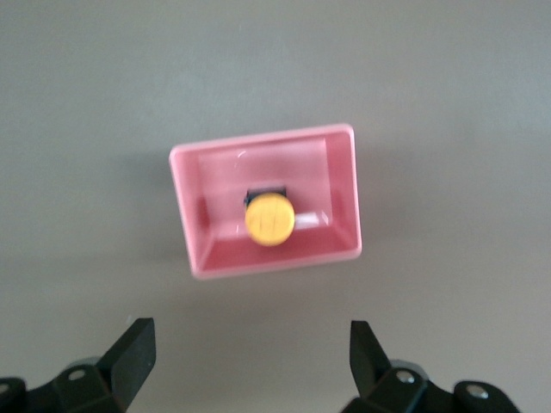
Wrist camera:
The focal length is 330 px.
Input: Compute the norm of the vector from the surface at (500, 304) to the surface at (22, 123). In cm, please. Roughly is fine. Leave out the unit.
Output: 53
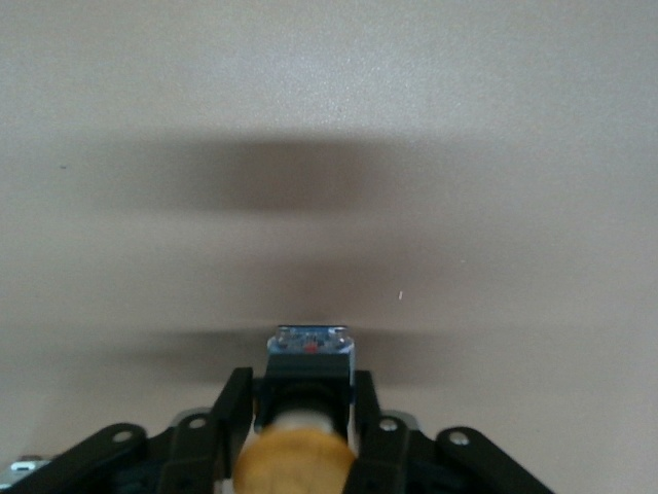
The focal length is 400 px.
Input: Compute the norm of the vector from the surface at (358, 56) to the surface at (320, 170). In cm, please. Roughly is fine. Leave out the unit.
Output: 5
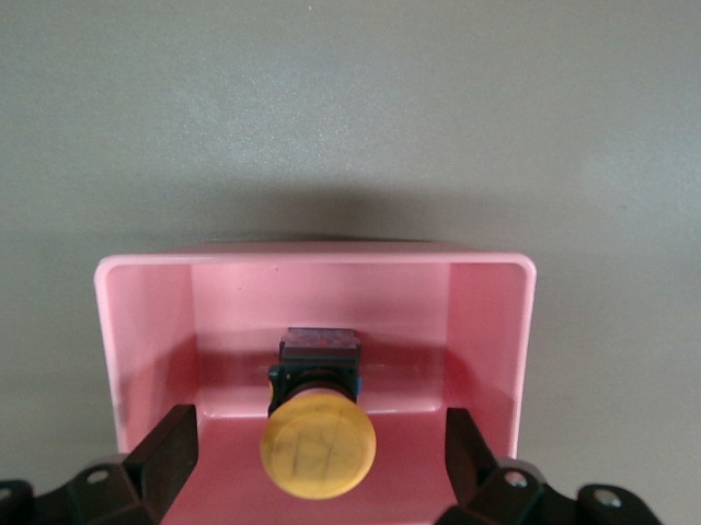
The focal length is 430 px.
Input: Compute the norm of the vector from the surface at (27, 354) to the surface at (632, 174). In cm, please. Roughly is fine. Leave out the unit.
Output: 31
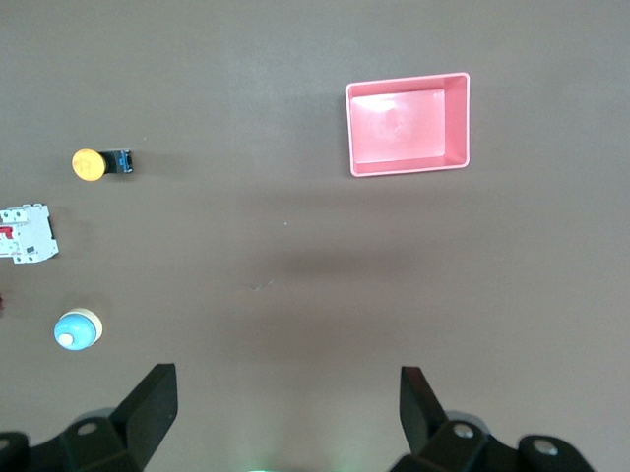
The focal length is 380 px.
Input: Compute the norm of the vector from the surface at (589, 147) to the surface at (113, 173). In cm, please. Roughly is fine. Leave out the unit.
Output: 67
